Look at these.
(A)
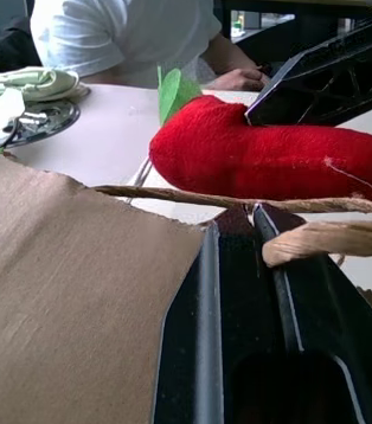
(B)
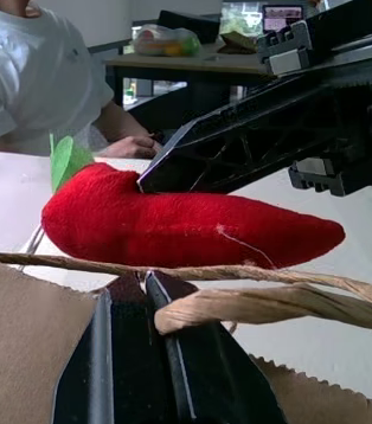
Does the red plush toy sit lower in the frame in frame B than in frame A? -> yes
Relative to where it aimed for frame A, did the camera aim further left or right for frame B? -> right
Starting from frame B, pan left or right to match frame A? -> left
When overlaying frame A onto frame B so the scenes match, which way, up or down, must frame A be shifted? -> down
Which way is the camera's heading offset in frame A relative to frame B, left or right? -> left
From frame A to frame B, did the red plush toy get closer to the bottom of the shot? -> yes
